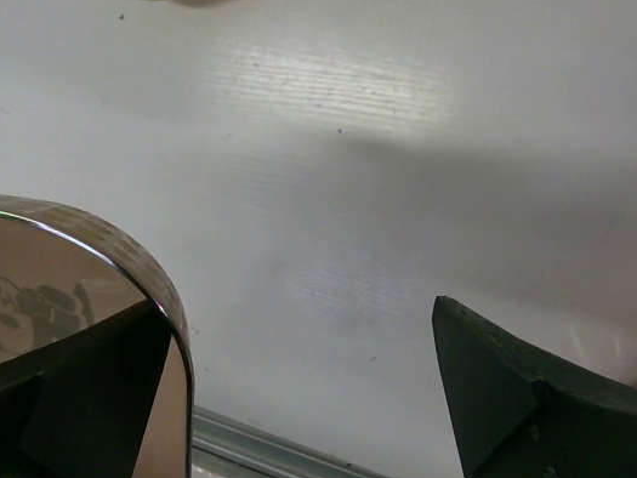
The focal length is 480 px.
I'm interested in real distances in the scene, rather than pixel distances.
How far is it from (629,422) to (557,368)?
34 mm

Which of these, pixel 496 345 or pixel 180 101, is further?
pixel 180 101

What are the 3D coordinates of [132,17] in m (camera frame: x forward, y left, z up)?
(0.367, 0.143, 0.171)

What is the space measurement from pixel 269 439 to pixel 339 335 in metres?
0.138

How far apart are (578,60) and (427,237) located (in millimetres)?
141

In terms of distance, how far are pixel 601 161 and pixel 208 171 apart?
277 mm

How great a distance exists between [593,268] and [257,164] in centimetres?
24.5

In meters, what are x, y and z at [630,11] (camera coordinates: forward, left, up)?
(0.266, -0.175, 0.127)

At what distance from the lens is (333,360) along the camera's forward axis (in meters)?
0.390

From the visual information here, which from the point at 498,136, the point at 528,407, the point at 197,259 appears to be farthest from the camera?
the point at 197,259

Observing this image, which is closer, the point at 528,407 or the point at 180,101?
the point at 528,407

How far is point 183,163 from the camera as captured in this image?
386mm

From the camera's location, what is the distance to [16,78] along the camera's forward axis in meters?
0.419

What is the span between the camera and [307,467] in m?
0.437

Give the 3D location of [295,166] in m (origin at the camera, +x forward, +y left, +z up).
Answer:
(0.355, 0.017, 0.053)

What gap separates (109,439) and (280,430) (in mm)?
349

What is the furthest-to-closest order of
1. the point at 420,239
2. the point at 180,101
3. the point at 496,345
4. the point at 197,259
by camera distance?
1. the point at 197,259
2. the point at 180,101
3. the point at 420,239
4. the point at 496,345

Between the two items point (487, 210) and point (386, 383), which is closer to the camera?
point (487, 210)

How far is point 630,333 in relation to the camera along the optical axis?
12.19 inches

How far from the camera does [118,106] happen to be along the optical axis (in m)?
0.392

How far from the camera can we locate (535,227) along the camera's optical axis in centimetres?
31.1

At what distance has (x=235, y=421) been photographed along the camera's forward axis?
1.462 ft

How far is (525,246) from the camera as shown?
317 mm
